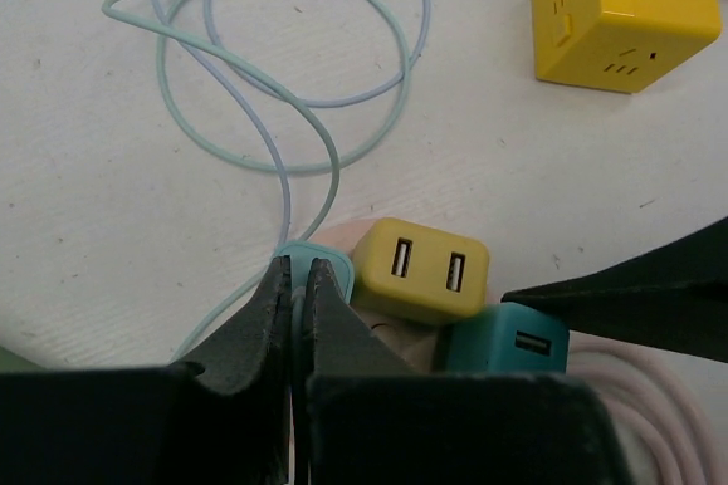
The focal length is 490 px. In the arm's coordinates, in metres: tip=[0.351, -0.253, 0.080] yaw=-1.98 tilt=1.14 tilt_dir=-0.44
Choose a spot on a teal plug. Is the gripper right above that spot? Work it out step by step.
Teal plug: at (511, 337)
Spot straight below the gripper: (298, 291)
Error right in the image: about 0.064 m
Error up in the image: about -0.020 m
Image right, in the arm's axes = (cos(yaw), sin(yaw)) = (cos(-1.98), sin(-1.98)) = (-0.398, -0.917)
Image up, in the arm's axes = (-sin(yaw), cos(yaw)) = (0.917, -0.398)
Move = error right * image right + error up * image up = 0.064 * (-0.398, -0.917) + (-0.020) * (0.917, -0.398) = (-0.044, -0.051) m
New position = tip + move = (0.351, -0.253) + (-0.044, -0.051) = (0.307, -0.304) m
Length of the move = sqrt((-0.044)^2 + (-0.051)^2) = 0.067 m
Lined up (within 0.02 m)? 0.067 >= 0.02, so no
